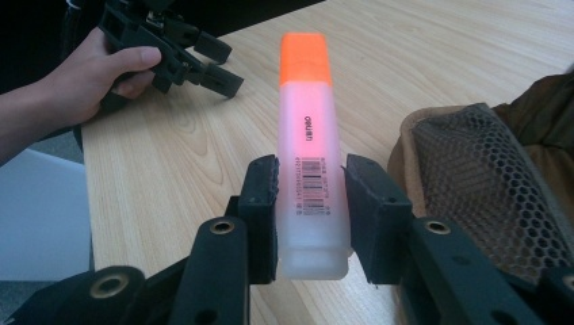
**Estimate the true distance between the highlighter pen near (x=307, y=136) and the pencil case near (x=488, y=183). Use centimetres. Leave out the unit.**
9.7

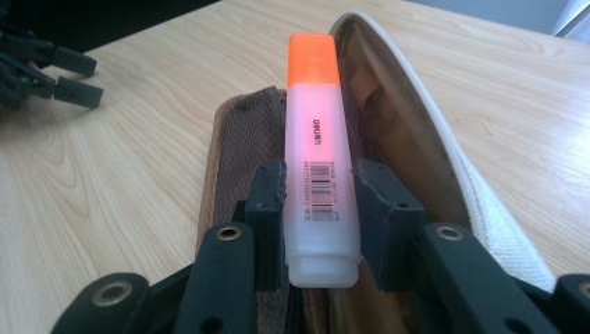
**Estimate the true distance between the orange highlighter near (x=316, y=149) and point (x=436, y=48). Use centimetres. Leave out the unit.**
32.3

